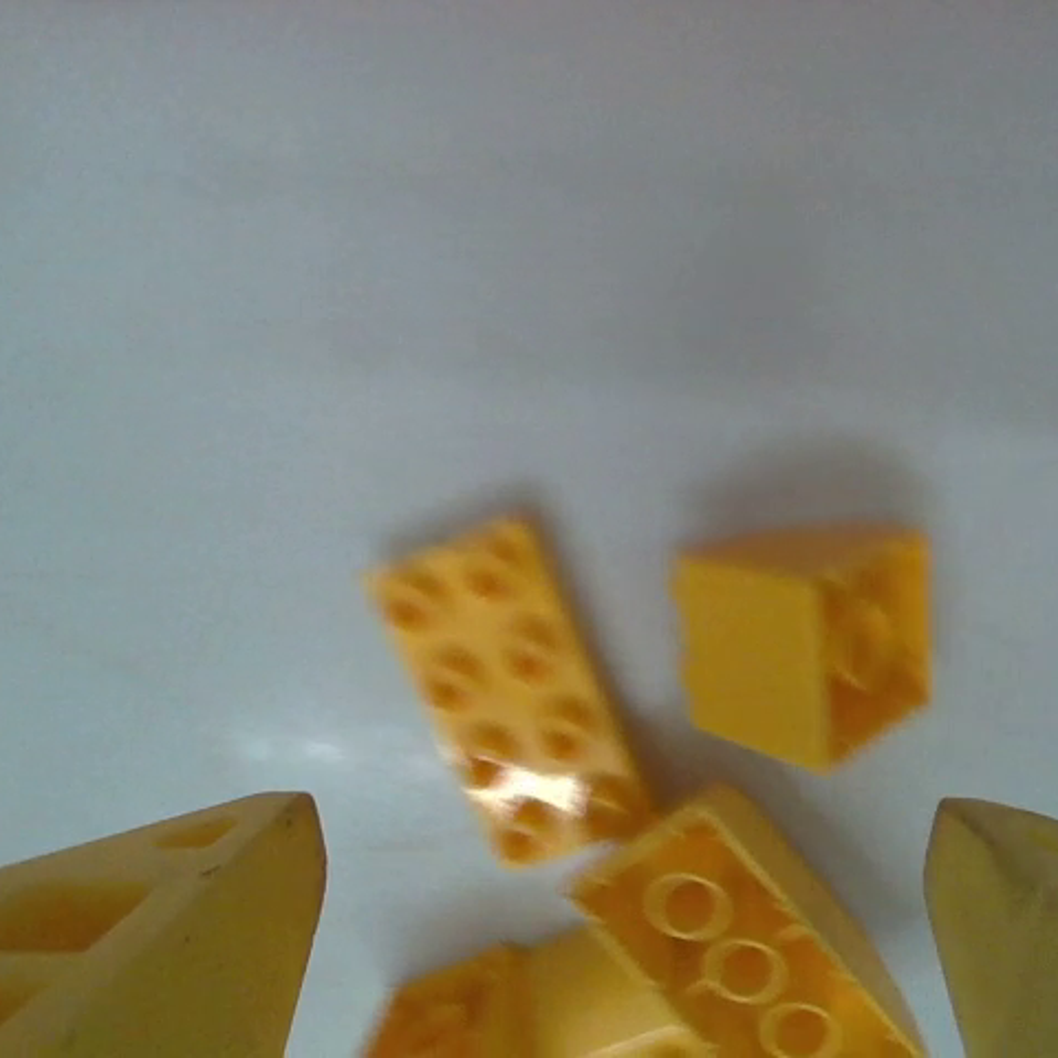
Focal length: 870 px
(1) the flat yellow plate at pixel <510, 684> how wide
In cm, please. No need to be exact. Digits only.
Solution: 3
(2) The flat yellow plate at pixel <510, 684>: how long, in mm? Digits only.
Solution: 63
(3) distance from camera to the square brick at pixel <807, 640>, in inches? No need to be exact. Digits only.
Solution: 5
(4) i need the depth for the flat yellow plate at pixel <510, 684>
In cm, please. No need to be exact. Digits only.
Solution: 16
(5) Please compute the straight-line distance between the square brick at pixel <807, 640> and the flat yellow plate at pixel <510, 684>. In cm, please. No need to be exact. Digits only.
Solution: 6
